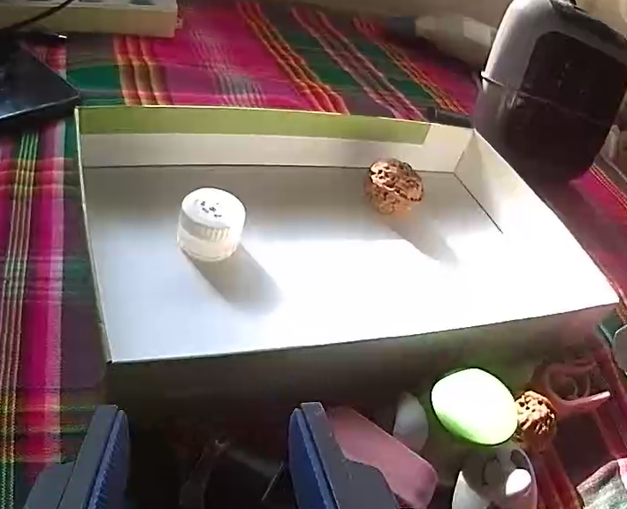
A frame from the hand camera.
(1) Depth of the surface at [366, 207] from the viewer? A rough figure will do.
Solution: Looks like 29 cm.
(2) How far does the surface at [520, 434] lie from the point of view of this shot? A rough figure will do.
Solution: Estimated at 19 cm.
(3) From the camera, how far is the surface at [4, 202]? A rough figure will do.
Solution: Around 22 cm.
